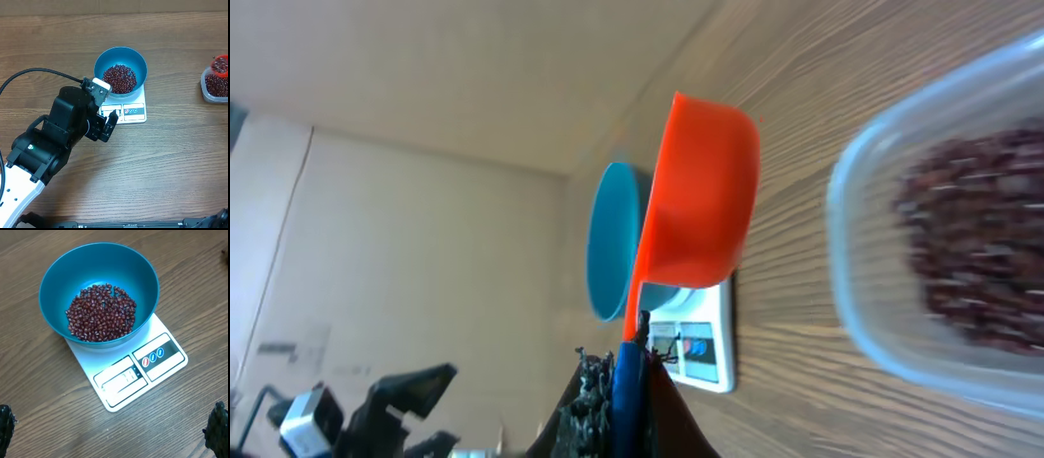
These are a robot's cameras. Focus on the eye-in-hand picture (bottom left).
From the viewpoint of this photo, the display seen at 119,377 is 12.7 inches away.
